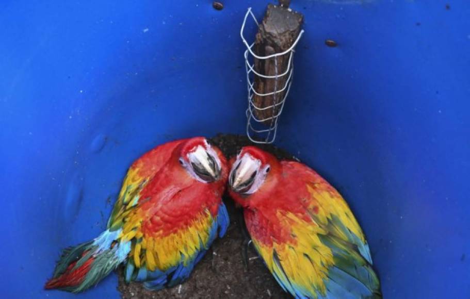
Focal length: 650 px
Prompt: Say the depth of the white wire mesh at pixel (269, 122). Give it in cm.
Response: Around 121.1 centimetres.

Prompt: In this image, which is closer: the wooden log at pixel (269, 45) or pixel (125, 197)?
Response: The wooden log at pixel (269, 45).

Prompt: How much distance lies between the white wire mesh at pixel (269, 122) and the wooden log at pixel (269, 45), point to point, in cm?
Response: Around 20.2 centimetres.

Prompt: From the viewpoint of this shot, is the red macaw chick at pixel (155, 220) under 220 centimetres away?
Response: Yes.

